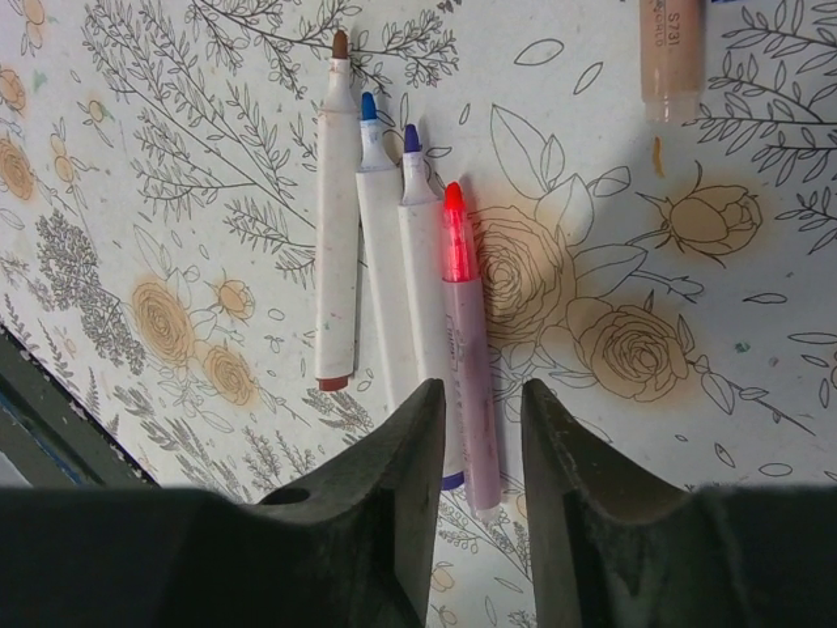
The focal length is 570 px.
The pink pen @ (x=461, y=261) — how far ahead of the fingertips along the approach axis? In centimeters, please.
Answer:
About 2.8 cm.
Where is the pink pen @ (x=461, y=261) left-right relative to the gripper fingers, and how far? In centimeters, please.
Answer:
Just about 0.5 cm left.
